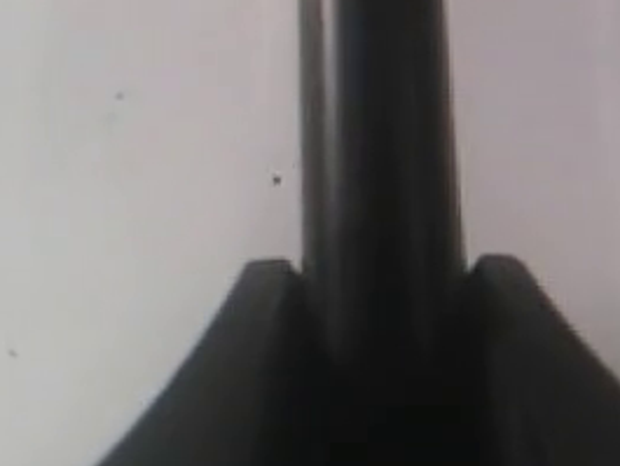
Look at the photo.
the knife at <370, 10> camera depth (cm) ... 10.4
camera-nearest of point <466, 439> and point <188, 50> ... point <466, 439>
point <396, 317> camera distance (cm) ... 10.1
